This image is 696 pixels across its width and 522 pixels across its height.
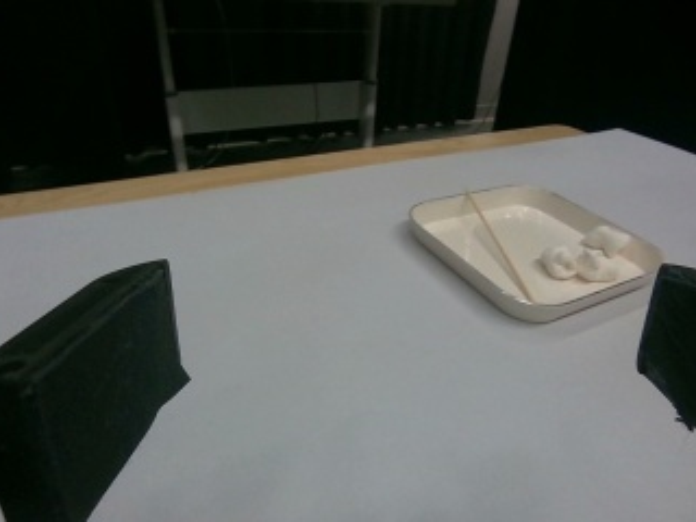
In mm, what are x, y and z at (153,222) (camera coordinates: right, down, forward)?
(-156, -31, 384)

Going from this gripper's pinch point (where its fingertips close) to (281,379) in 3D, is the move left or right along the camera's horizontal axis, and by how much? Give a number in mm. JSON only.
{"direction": "left", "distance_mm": 48}

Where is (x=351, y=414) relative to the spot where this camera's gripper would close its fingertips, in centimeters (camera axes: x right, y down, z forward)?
(-1.2, 6.7, 11.7)

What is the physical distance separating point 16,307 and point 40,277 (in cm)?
3.3

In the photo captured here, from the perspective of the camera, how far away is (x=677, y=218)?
430mm

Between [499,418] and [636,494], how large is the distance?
64mm

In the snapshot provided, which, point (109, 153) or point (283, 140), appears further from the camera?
point (283, 140)

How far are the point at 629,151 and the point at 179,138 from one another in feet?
4.840

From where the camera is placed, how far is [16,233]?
36.3cm

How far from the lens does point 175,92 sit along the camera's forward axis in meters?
1.606

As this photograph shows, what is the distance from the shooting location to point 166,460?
20.6 centimetres

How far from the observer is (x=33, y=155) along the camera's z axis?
1.688m

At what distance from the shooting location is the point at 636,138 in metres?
0.636

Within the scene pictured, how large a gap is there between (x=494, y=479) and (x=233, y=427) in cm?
12.0

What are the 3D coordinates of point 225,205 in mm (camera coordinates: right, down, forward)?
(-106, -48, 414)

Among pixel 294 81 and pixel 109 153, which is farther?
pixel 294 81

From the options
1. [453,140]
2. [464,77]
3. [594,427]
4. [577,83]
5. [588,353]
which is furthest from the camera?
[464,77]

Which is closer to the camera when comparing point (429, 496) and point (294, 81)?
point (429, 496)

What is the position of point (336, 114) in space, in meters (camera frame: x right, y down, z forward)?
(-0.048, -0.607, 1.957)

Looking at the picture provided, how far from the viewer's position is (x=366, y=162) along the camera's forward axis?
57.0cm

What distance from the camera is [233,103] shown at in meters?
1.745

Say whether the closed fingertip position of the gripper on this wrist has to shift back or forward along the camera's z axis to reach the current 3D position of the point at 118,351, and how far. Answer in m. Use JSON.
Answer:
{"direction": "back", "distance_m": 0.039}

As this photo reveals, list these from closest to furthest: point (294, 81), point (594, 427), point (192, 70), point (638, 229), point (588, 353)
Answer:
point (594, 427) → point (588, 353) → point (638, 229) → point (192, 70) → point (294, 81)

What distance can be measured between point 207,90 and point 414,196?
4.882 ft

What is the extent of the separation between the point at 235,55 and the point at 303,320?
5.675ft

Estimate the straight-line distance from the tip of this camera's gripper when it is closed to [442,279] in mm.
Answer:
225

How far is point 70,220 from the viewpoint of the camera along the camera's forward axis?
1.251ft
